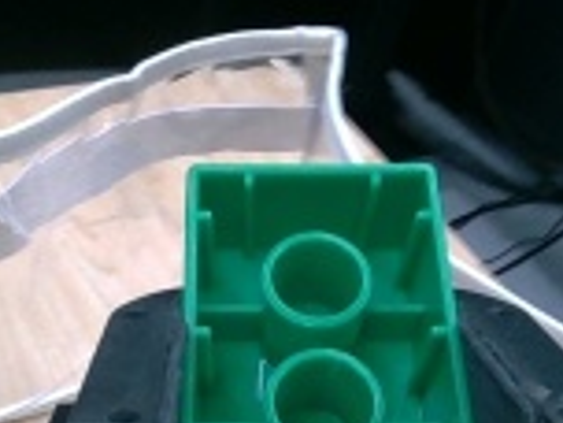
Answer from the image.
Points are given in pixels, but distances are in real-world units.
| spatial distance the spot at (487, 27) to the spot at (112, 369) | 1683 millimetres |
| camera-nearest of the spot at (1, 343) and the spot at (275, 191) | The spot at (275, 191) |
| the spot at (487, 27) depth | 1665 millimetres |
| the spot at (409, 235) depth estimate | 103 millimetres |
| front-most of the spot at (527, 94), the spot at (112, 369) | The spot at (112, 369) |
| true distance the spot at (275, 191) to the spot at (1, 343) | 374 millimetres |
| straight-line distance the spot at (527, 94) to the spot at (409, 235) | 1675 millimetres |
